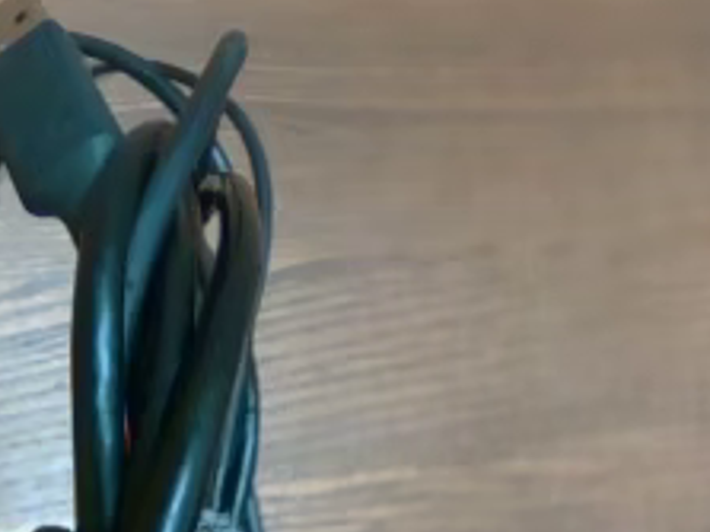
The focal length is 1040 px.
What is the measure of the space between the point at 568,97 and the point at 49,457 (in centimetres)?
41.1

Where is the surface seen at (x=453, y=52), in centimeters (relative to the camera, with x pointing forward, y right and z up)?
(68.5, 6.0, 13.7)

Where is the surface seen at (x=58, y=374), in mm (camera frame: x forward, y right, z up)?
(508, -150, -55)

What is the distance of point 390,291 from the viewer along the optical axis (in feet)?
1.974

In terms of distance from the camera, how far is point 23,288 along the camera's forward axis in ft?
1.691

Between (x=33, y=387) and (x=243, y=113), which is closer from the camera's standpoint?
(x=33, y=387)

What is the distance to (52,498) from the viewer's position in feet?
1.593

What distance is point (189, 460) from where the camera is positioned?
9.2 cm

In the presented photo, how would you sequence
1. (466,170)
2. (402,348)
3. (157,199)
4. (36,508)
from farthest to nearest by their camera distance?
(466,170) > (402,348) > (36,508) > (157,199)

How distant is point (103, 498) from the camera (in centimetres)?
9.1

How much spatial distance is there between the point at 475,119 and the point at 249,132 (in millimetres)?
153

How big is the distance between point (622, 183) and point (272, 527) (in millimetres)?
327

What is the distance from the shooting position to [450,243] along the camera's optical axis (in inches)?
24.80

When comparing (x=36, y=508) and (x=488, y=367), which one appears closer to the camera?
(x=36, y=508)

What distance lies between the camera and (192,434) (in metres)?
0.094

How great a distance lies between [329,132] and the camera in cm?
62.5

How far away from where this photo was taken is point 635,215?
0.692 metres

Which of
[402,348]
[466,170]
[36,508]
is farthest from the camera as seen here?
[466,170]

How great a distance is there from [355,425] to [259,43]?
0.777 ft

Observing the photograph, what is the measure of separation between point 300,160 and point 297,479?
7.27 inches

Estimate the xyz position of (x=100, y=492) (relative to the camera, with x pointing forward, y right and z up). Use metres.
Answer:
(0.091, -0.023, -0.020)

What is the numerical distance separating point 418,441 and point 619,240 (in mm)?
197

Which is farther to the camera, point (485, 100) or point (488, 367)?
point (485, 100)
